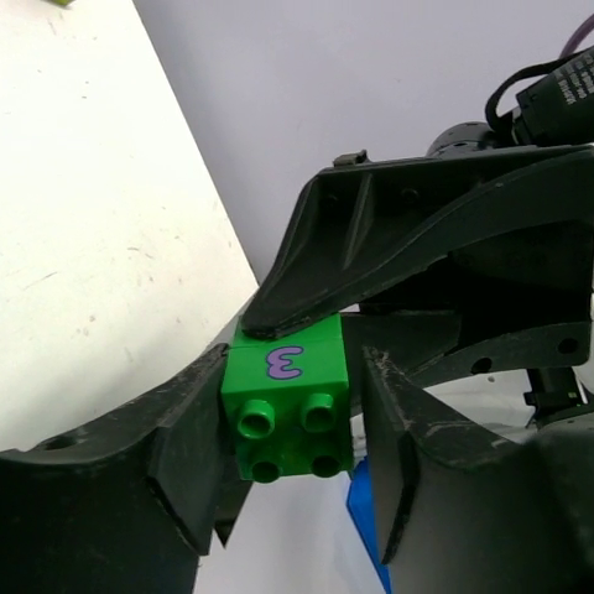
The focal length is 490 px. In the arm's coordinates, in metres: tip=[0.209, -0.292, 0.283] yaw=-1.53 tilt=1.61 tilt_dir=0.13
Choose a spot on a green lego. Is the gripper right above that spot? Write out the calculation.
Green lego: at (284, 390)
Going straight down, the gripper lands at: (297, 356)
Gap right in the image ≈ -0.015 m
Gap up in the image ≈ -0.023 m
Image right, in the arm's axes = (cos(yaw), sin(yaw)) = (cos(-1.53), sin(-1.53)) = (0.041, -0.999)
Image up, in the arm's axes = (-sin(yaw), cos(yaw)) = (0.999, 0.041)
Move = gap right · image right + gap up · image up = -0.015 · (0.041, -0.999) + (-0.023) · (0.999, 0.041) = (-0.024, 0.014) m
Target = tip + move = (0.209, -0.292) + (-0.024, 0.014) = (0.185, -0.278) m
Distance to move = √((-0.024)² + 0.014²) = 0.028 m
Lined up (within 0.02 m)? 0.028 ≥ 0.02, so no
